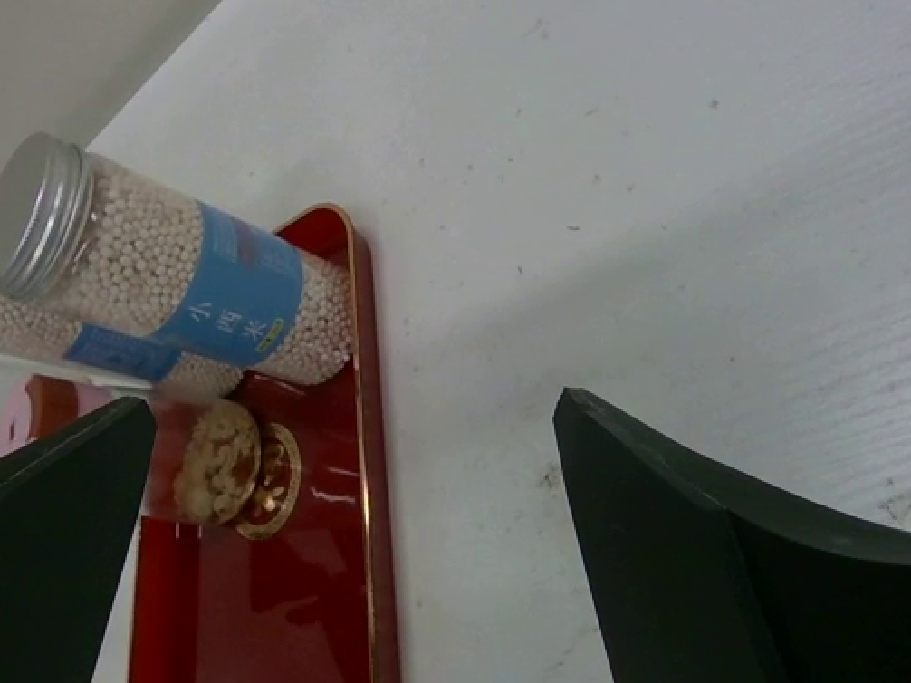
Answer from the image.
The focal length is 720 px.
Q1. Say whether the red tray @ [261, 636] is left of the gripper.
A1. yep

Q2. Project the fingertip-to-red tray vector onto the approach axis: how long is it? Use a full sentence.
A2. The remaining forward travel before the fingers are even with the red tray is 1.2 cm.

